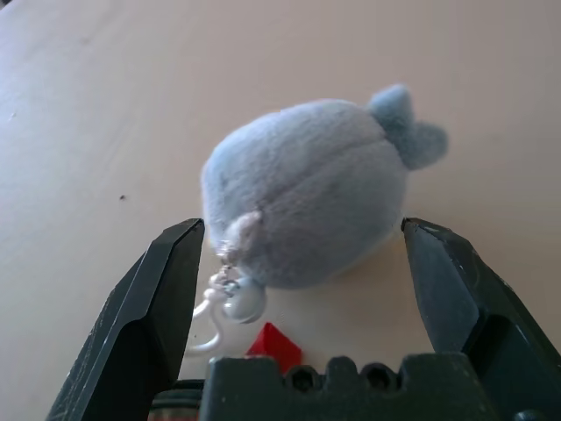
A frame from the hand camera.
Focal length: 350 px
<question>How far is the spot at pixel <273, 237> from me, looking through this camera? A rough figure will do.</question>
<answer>116 mm</answer>
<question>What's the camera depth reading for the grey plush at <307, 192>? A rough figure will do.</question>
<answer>114 mm</answer>
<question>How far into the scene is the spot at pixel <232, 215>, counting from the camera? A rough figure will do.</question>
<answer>121 mm</answer>
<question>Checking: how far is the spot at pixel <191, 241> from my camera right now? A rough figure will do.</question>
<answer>107 mm</answer>
